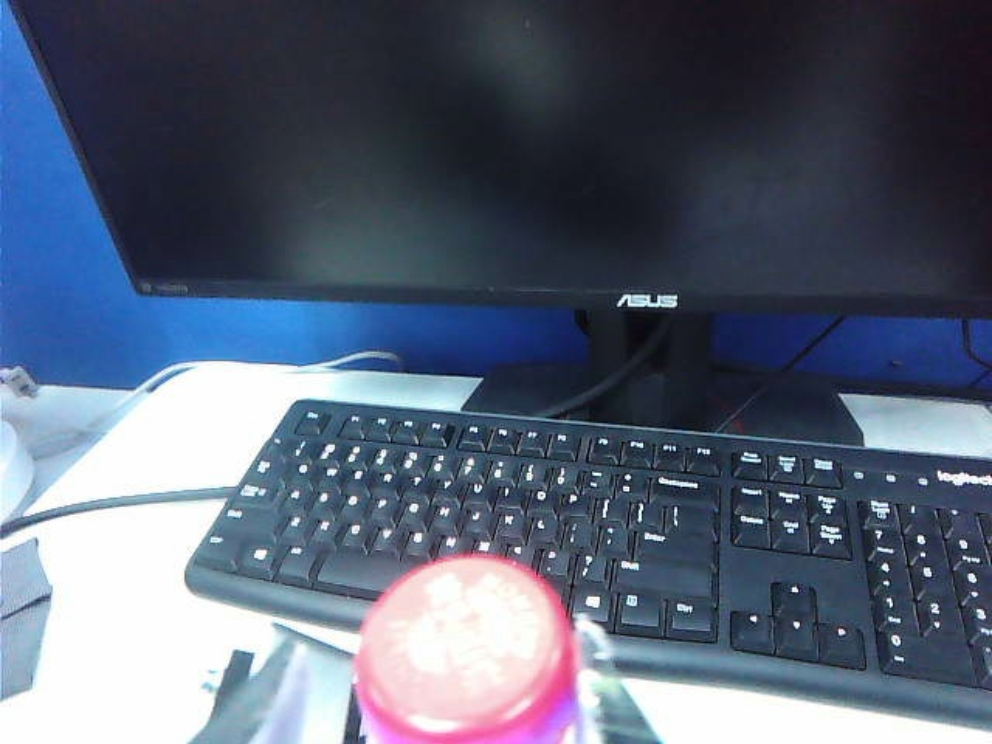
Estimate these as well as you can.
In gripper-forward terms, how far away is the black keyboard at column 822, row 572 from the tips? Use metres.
0.188 metres.
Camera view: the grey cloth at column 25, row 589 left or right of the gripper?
Left.
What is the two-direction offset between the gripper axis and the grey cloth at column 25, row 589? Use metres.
0.267 metres to the left, 0.234 metres down.
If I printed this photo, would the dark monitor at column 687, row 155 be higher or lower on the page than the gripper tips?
Higher.
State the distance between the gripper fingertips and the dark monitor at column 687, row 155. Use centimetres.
27.3 centimetres.
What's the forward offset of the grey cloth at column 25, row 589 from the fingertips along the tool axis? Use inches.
8.2 inches.
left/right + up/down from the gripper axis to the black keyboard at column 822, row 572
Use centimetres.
16.2 centimetres to the right, 18.7 centimetres down.
